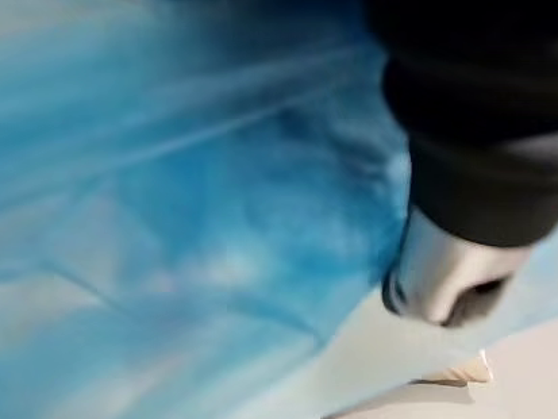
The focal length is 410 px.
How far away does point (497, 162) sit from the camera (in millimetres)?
71

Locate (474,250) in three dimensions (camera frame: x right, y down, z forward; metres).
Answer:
(0.047, 0.010, 0.093)

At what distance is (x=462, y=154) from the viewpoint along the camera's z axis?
74 millimetres

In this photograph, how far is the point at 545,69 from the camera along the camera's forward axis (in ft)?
0.194

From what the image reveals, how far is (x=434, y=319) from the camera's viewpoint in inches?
4.88

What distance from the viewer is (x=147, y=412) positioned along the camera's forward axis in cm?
24.8

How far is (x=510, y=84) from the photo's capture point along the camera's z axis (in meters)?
0.062

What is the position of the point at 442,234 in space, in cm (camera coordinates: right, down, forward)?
(3.9, 0.6, 9.4)

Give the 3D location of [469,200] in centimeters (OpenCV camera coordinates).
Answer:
(4.0, -0.2, 8.2)

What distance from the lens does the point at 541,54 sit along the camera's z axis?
0.058 metres

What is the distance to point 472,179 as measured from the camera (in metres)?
0.077

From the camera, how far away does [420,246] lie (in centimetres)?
10.4
